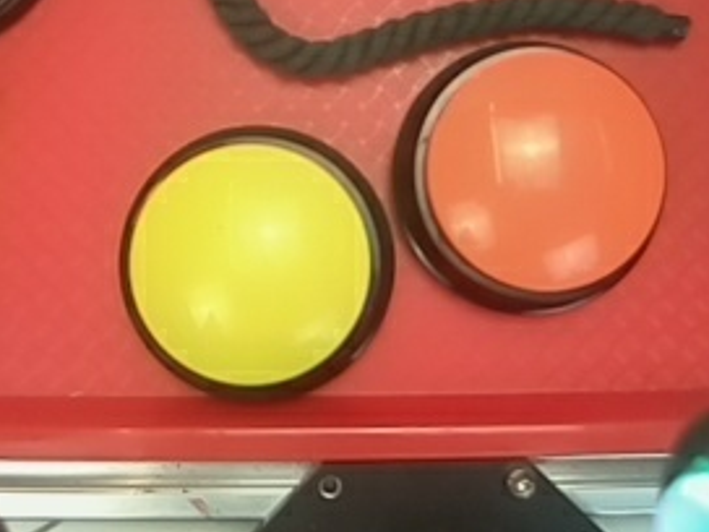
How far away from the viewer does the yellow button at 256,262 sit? Depth: 246 millimetres.
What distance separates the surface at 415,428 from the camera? It's roughly 269 millimetres from the lens.
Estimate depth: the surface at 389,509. Roughly 266 millimetres.
